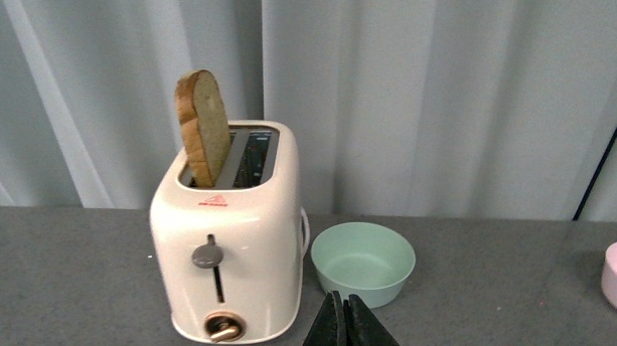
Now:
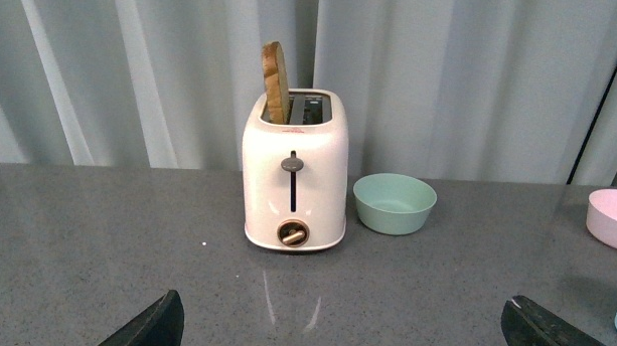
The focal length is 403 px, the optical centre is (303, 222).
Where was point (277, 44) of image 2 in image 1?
[199, 75]
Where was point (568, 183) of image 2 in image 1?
[577, 217]
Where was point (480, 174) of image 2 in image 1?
[473, 209]
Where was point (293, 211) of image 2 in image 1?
[221, 302]
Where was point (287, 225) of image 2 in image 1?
[215, 319]
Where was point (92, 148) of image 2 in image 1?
[8, 186]
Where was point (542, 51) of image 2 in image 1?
[548, 68]
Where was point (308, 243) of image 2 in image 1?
[246, 336]
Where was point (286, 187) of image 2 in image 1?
[208, 277]
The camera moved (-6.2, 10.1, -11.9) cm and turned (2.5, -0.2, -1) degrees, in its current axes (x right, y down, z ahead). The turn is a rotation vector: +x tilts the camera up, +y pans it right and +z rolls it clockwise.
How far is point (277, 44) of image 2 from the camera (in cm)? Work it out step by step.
Same point in image 1: (199, 75)
Lens distortion: small
With the camera's turn undone = (199, 75) rotated by (-2.5, 0.2, 1) degrees = (204, 93)
Parallax in x = 204 - 277 = -73 px
Pixels from centre = 204 - 303 = -99 px
Depth = (focal length * move right - pixels from centre * move ahead) / parallax = (403 * (-6.2) - (-99) * (-11.9)) / (-73) = (-2498.6 - 1178.1) / (-73) = -3676.7 / (-73) = 50.4 cm
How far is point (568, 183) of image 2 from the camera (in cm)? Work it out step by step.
Same point in image 1: (577, 217)
Lens distortion: small
With the camera's turn undone = (577, 217) rotated by (-2.5, 0.2, 1) degrees = (579, 239)
Parallax in y = 239 - 183 = 56 px
Pixels from centre = 239 - 222 = 17 px
Depth = (focal length * move down - pixels from centre * move ahead) / parallax = (403 * 10.1 - 17 * (-11.9)) / 56 = (4070.3 - (-202.3)) / 56 = 4272.6 / 56 = 76.3 cm
